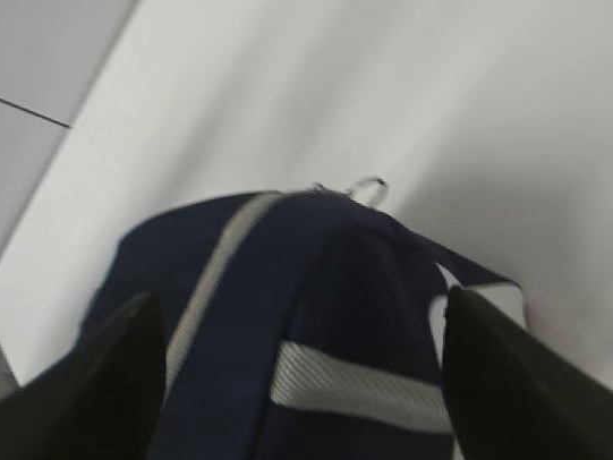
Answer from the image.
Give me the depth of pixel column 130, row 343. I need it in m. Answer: I'd say 0.099 m.
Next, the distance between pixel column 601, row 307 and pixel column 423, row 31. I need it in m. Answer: My estimate is 0.244 m.
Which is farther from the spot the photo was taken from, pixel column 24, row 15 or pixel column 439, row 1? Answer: That's pixel column 24, row 15.
